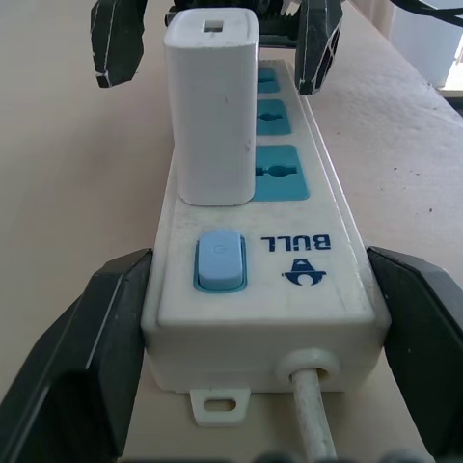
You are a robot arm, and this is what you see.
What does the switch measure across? 0.012m
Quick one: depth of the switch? 0.094m
